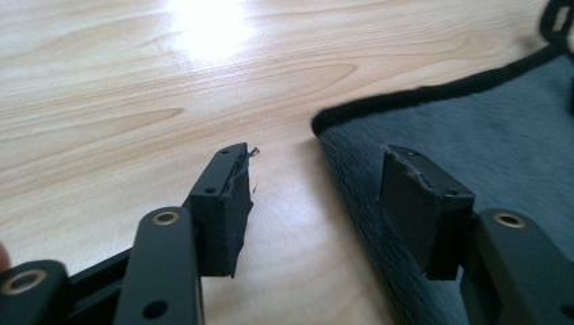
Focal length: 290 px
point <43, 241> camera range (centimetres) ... 10.3
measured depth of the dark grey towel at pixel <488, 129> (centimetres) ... 14.6
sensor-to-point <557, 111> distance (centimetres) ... 16.5
